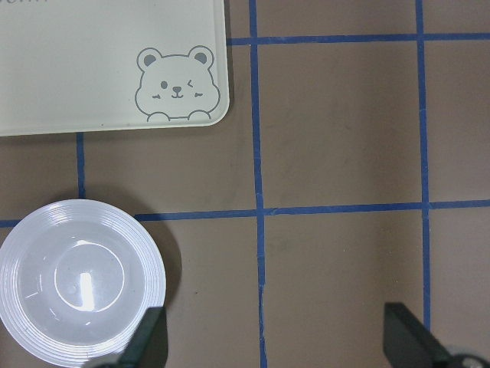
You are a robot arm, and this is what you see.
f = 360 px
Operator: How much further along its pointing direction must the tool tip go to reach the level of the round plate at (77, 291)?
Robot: 31.6 cm.
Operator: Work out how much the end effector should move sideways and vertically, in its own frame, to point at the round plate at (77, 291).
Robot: 24.5 cm to the left, 12.6 cm down.
